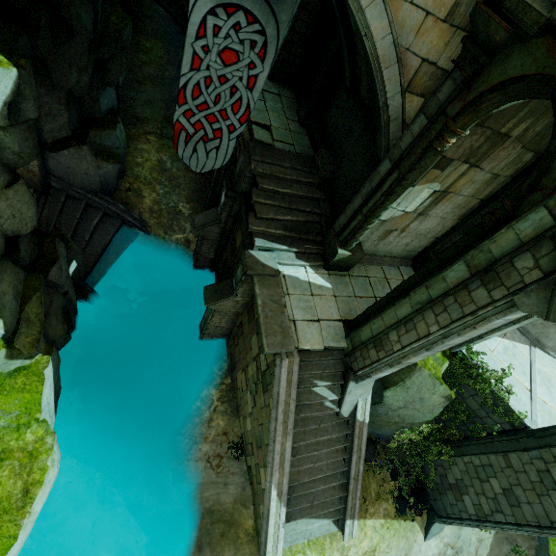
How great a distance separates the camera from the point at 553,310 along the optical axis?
434 cm

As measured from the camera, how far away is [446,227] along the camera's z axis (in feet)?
33.6

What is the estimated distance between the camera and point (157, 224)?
14381mm

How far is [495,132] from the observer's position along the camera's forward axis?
7064 mm

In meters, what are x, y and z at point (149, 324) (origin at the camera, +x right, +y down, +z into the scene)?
(-5.18, 1.88, 12.64)

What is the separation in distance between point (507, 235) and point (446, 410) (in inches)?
356

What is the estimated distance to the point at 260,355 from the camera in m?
8.87

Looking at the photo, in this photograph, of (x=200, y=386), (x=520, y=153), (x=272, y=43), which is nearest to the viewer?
(x=272, y=43)

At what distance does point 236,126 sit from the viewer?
731 cm

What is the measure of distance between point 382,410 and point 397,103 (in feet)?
30.1

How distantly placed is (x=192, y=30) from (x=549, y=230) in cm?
647

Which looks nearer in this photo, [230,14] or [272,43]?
[230,14]

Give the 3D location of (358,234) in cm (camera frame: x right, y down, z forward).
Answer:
(235, -125, 884)

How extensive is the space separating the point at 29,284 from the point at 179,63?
16.6 metres

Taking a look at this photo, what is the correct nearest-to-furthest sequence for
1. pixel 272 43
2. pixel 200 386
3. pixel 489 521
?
pixel 272 43 → pixel 489 521 → pixel 200 386

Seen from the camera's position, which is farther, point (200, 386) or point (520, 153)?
point (200, 386)

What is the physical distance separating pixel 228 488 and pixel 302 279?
6.83 meters

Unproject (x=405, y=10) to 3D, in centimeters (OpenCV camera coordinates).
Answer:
(229, -481, 547)

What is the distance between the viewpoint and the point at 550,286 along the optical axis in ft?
14.5

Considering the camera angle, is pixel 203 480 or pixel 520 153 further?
pixel 203 480

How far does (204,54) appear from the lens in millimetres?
5615

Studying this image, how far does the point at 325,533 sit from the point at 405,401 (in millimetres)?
4597

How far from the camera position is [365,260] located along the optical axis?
1084 centimetres
